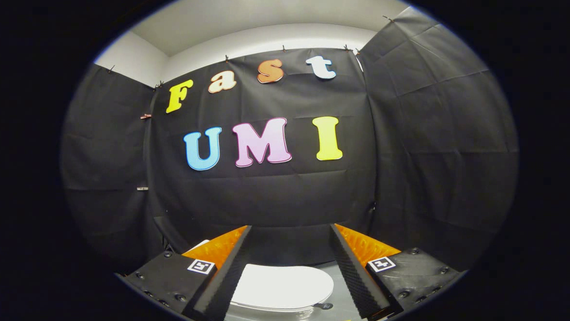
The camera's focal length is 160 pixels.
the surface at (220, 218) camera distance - 94.2 centimeters
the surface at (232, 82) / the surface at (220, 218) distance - 113.2 centimeters
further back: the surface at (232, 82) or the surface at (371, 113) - The surface at (232, 82)
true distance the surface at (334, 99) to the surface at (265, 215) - 97.0 centimeters
